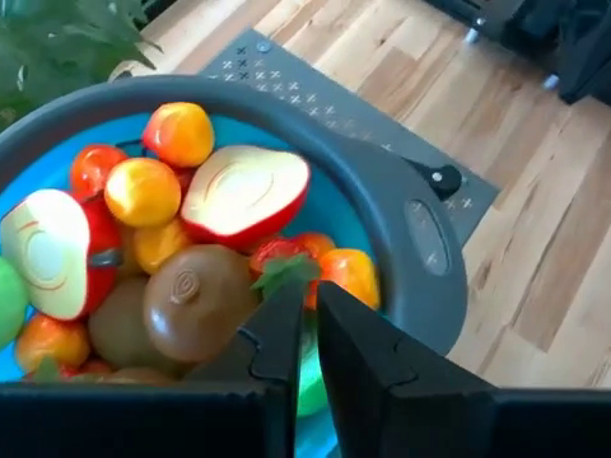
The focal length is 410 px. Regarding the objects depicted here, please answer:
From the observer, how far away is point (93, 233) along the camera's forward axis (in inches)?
6.47

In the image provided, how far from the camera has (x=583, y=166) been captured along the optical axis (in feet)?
1.64

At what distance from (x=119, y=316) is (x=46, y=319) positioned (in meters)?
0.03

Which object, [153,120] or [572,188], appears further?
[572,188]

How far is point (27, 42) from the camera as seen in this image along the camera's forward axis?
20.8 centimetres

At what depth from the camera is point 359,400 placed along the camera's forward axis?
0.07 meters

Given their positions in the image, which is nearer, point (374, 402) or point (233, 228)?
point (374, 402)

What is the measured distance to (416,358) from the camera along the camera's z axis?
0.218ft

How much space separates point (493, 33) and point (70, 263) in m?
0.56

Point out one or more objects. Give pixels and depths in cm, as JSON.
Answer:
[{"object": "blue bowl", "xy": [393, 166], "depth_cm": 19.6}, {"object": "brown kiwi", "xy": [197, 299], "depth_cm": 15.2}]

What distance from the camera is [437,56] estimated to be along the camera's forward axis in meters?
0.53

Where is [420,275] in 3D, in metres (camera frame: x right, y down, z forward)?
(0.048, 0.020, 0.178)

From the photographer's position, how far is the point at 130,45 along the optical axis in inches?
9.95

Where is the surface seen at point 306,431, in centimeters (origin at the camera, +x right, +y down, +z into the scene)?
(0.0, 8.4, 17.0)

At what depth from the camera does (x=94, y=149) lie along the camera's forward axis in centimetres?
18.8

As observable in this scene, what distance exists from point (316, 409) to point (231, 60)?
0.26m

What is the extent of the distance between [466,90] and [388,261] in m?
0.41

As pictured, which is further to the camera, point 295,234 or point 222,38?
point 222,38
